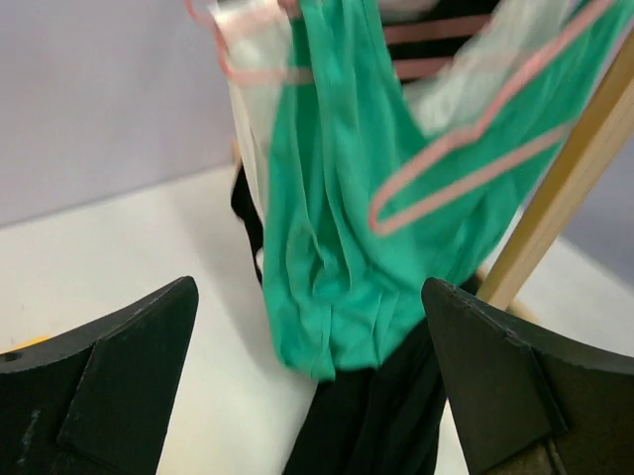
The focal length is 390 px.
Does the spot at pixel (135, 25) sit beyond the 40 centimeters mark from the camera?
Yes
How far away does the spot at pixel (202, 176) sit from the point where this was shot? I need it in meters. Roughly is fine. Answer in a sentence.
Along the camera's viewing axis, the spot at pixel (202, 176) is 0.76 meters out.
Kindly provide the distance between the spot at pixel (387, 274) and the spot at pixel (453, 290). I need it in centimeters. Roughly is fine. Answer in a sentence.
The segment joining the spot at pixel (387, 274) and the spot at pixel (453, 290) has a length of 29 centimeters.
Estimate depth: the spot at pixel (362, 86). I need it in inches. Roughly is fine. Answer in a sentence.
The spot at pixel (362, 86) lies at roughly 11 inches from the camera.
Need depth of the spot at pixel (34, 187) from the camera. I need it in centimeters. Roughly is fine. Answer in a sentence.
Seen from the camera, the spot at pixel (34, 187) lies at a depth of 61 centimeters.
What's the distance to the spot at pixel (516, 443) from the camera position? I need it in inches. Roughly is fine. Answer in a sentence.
The spot at pixel (516, 443) is at a depth of 3 inches.
